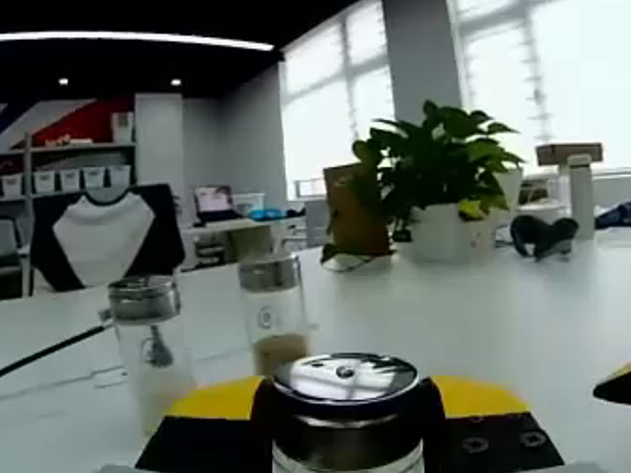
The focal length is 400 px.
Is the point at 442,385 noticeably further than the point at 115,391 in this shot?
No

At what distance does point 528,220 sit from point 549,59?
1.821 metres

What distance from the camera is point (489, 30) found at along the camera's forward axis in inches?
87.12

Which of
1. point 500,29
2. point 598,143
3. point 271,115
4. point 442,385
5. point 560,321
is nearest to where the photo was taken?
point 442,385

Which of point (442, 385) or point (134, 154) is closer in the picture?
point (442, 385)

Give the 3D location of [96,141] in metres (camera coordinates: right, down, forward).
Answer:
(-2.824, -1.144, 4.398)

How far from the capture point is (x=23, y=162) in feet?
12.411

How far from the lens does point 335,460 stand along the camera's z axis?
93 mm

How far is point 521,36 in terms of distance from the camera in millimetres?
2035

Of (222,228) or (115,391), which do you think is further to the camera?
(222,228)

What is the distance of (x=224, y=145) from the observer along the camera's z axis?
537.2 cm

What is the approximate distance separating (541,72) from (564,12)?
430 mm

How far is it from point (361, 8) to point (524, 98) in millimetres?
1825

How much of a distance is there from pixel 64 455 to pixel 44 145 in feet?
16.710

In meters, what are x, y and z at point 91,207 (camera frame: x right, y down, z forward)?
(-0.661, -0.073, 1.025)

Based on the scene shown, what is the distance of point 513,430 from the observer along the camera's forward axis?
0.071m

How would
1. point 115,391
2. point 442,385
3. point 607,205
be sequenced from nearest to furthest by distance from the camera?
point 442,385 → point 115,391 → point 607,205

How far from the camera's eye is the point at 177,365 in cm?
26.3

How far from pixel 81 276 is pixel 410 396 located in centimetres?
108.6

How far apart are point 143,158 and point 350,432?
5.163m

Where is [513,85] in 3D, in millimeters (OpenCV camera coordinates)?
(1256, -956, 2159)

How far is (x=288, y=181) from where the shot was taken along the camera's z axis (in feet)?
14.405

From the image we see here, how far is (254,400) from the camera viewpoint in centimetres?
9.6
